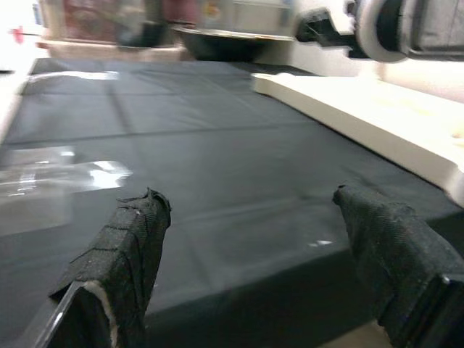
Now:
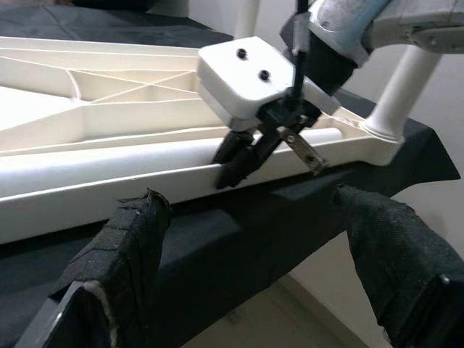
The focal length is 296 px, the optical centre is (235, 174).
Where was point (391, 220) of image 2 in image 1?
on the gripper
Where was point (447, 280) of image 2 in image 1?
on the gripper
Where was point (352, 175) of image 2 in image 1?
out of view
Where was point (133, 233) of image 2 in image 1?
on the gripper
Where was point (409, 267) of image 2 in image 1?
on the gripper
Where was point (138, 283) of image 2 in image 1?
on the gripper
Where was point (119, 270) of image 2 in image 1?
on the gripper
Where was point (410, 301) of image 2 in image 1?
on the gripper
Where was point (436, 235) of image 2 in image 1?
on the gripper
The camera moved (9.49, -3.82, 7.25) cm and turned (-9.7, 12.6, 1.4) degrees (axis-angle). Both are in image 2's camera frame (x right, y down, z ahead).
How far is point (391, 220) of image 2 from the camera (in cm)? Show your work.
Match in image 1: it moves with the camera, so can't triangulate
Depth by eye ≈ 7.5 cm
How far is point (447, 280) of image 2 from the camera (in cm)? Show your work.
Match in image 1: it moves with the camera, so can't triangulate
Depth by eye ≈ 5.8 cm
